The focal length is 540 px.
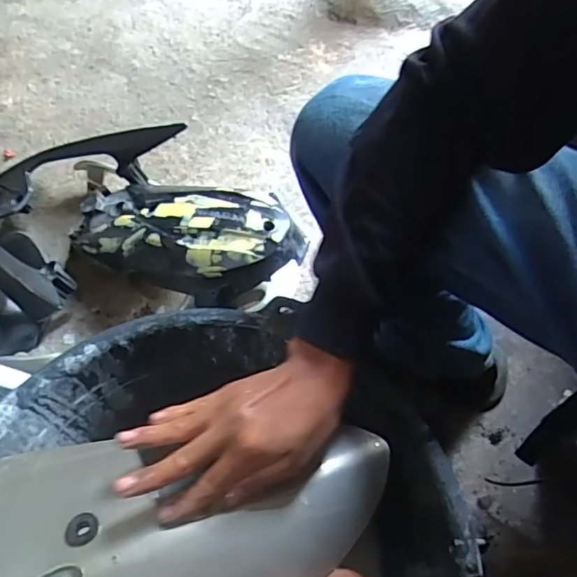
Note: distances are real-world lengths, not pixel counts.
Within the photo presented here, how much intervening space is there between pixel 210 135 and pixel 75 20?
461 mm

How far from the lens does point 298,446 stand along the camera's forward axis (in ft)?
1.241

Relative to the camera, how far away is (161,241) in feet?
2.395

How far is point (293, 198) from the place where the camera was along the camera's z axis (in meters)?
0.957

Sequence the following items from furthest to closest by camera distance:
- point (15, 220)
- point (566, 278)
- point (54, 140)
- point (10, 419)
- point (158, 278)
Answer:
point (54, 140) > point (15, 220) > point (158, 278) > point (10, 419) > point (566, 278)

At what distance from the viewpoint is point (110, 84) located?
110.0cm

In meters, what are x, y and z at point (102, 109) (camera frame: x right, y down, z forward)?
(-0.370, -0.356, 1.066)

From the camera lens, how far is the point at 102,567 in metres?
0.365

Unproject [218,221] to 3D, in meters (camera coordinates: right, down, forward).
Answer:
(-0.090, -0.086, 0.690)

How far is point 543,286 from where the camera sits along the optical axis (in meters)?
0.467

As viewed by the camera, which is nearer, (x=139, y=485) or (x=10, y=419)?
(x=139, y=485)

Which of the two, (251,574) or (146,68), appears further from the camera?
(146,68)

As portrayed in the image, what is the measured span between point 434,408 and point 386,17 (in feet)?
3.012

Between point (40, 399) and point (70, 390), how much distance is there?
0.030 m

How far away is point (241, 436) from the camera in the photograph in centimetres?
37.5

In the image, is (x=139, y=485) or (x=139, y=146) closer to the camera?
(x=139, y=485)

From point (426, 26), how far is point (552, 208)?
0.962 meters

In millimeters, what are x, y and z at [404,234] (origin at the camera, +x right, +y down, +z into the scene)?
(89, -41, 410)

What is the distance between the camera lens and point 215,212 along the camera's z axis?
0.700m

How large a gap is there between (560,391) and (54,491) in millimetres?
664

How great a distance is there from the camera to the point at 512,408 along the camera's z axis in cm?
75.2

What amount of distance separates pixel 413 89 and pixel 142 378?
408 millimetres

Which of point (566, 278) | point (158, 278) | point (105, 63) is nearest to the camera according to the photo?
point (566, 278)
